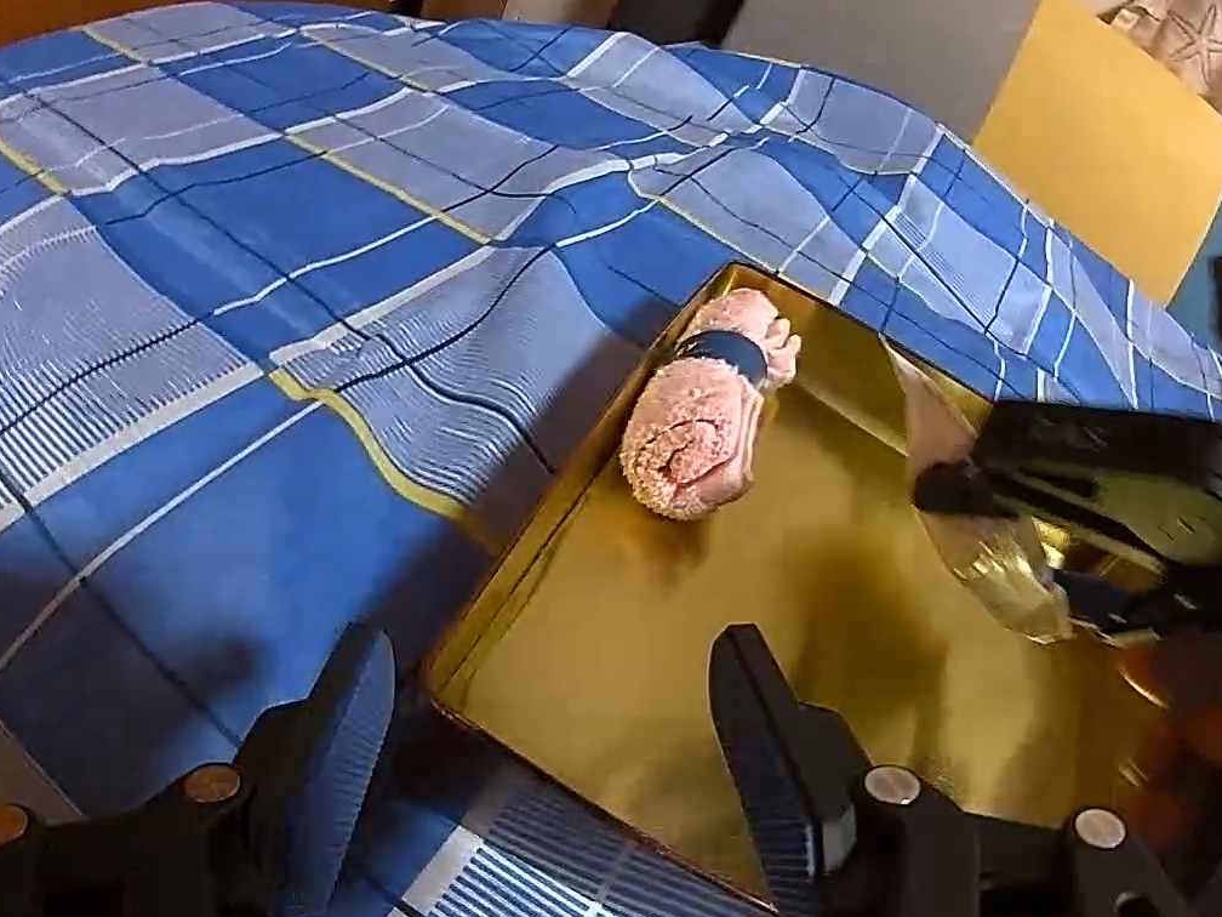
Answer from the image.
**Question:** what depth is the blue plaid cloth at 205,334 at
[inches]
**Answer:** 10.9 in

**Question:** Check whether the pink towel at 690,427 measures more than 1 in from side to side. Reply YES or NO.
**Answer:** YES

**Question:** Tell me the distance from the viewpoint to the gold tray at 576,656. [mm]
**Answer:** 225 mm

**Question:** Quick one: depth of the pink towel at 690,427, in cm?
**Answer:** 25.5 cm

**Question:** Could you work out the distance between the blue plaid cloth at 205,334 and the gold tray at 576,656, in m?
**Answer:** 0.191 m

